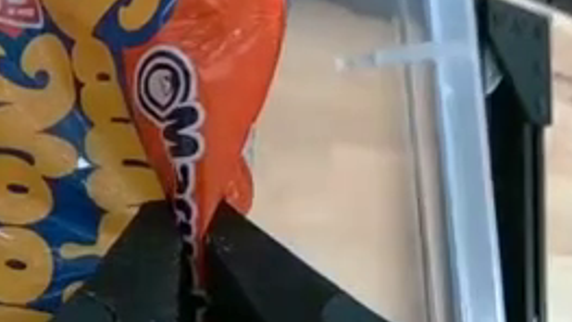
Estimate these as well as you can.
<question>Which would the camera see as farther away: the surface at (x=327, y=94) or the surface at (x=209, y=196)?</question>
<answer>The surface at (x=327, y=94)</answer>
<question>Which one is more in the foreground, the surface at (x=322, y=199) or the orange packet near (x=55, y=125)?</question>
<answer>The orange packet near (x=55, y=125)</answer>
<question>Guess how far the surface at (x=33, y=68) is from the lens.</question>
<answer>10.7 centimeters</answer>
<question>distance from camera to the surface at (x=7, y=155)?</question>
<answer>10.6 centimeters</answer>
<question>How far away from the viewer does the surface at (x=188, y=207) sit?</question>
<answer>9.6 centimeters</answer>
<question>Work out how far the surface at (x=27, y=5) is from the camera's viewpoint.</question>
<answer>10.8 centimeters</answer>
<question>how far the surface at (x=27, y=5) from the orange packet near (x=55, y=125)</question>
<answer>2.1 centimeters</answer>
